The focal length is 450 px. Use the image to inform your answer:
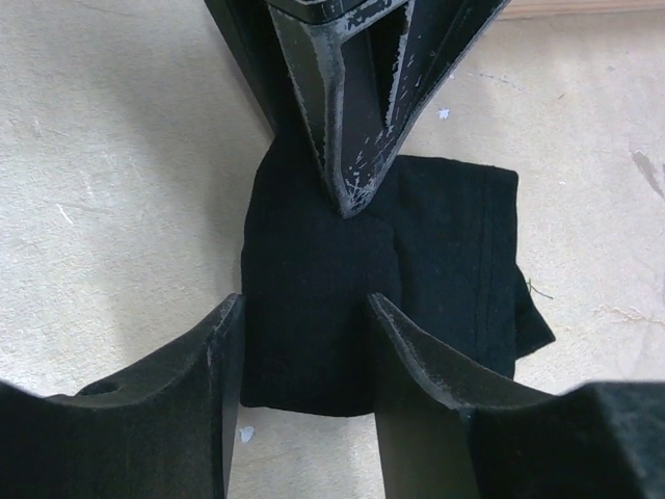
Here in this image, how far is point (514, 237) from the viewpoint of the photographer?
0.20 meters

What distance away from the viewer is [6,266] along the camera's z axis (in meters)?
0.13

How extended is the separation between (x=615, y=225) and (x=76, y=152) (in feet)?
0.89

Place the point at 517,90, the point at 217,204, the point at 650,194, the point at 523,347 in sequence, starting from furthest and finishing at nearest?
the point at 650,194
the point at 517,90
the point at 523,347
the point at 217,204

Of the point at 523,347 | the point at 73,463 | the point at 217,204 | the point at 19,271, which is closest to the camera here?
the point at 73,463

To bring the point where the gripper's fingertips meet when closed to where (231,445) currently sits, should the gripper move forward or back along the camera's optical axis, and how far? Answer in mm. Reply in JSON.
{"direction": "back", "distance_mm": 30}

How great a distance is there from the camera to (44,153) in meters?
0.14

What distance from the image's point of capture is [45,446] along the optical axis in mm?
41

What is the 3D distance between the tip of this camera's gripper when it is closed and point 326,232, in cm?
2.5

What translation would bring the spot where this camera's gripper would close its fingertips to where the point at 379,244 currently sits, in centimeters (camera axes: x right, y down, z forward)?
(2.6, -1.9, 1.3)

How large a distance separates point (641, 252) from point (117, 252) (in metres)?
0.28

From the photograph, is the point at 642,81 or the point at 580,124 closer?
the point at 580,124

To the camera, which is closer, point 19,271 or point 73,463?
point 73,463

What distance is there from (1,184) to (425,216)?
0.489ft

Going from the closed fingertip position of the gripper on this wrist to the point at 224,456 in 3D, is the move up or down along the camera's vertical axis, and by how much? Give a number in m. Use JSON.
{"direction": "down", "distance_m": 0.033}

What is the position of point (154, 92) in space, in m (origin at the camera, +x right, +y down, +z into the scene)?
(-0.064, -0.057, 0.160)

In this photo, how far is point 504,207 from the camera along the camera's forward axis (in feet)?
0.66

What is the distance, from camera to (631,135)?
277mm

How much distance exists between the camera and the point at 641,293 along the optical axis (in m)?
0.26

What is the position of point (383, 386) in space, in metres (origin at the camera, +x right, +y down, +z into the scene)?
(0.013, 0.035, 0.115)

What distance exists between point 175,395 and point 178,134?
0.381ft

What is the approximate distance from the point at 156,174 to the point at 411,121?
89 millimetres

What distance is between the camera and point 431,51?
0.13 metres

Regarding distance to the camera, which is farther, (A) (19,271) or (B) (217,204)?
(B) (217,204)

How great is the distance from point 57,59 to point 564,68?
25.2 centimetres

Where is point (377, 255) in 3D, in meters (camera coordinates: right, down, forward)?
(0.016, 0.002, 0.160)

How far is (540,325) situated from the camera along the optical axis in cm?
20.6
